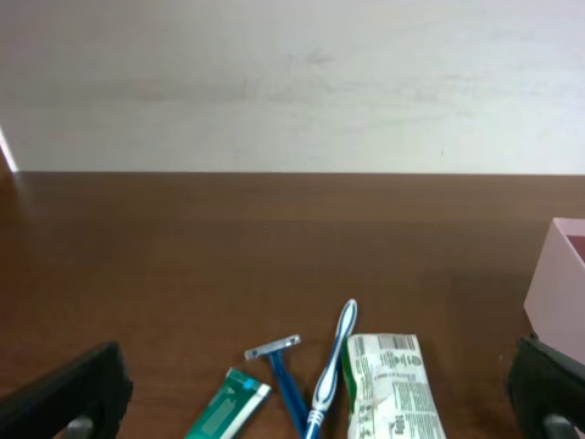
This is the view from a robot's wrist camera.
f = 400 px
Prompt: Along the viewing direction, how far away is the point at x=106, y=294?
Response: ~39.7cm

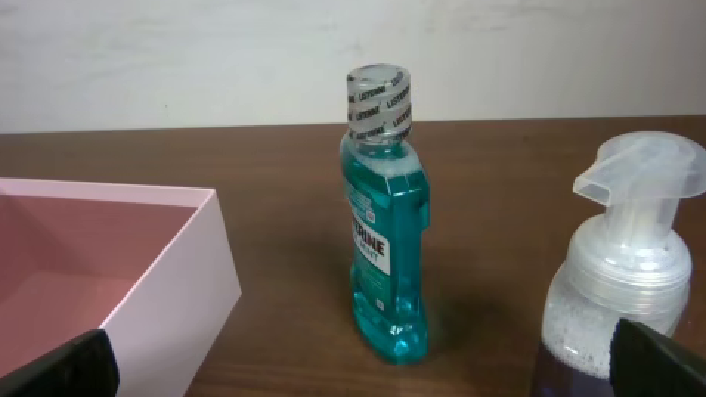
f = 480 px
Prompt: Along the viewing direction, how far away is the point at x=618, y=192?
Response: ~15.7cm

